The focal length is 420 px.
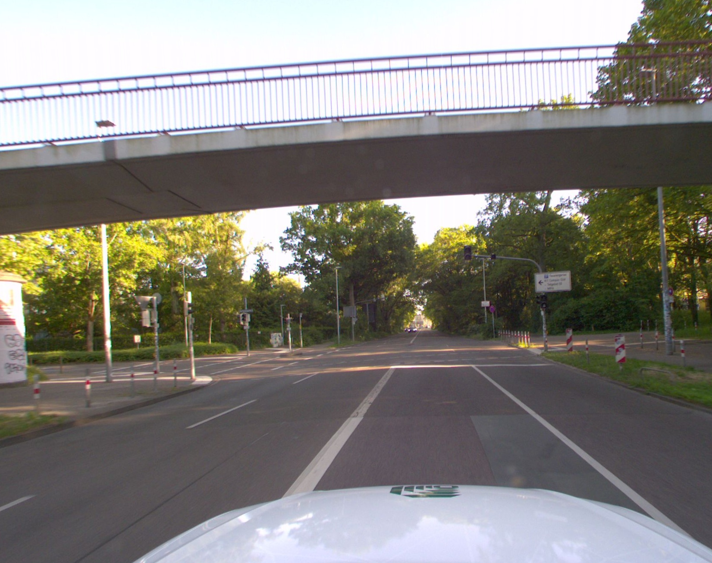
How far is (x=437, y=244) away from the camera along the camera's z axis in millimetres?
68964

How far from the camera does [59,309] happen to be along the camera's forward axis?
4911 centimetres

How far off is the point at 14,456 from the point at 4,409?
5326 mm

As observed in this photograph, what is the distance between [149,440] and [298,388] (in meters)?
5.22

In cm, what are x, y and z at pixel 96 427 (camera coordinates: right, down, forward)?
(-508, 292, 899)

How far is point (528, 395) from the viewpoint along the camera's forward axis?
829cm

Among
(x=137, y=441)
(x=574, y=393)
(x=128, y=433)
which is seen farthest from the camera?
(x=574, y=393)

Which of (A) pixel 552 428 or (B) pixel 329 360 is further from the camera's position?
(B) pixel 329 360

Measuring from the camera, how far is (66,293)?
148ft

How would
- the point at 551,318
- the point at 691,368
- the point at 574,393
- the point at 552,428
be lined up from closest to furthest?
the point at 552,428 → the point at 574,393 → the point at 691,368 → the point at 551,318

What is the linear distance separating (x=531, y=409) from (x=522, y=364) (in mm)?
9117

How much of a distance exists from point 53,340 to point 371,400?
49308 mm

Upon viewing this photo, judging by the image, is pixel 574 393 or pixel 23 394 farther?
pixel 23 394

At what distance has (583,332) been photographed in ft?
115

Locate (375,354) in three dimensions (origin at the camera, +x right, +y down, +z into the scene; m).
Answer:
(1.36, 4.40, 25.12)

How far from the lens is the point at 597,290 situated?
123ft

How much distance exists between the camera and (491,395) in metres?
8.50

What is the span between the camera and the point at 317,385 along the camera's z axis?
12404 millimetres

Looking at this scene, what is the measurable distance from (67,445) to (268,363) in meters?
18.2

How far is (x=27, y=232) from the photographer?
14.4m

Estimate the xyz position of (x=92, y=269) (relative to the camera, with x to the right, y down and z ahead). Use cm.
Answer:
(-2499, -87, 4544)

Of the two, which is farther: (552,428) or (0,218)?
(0,218)

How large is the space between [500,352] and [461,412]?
53.8 ft
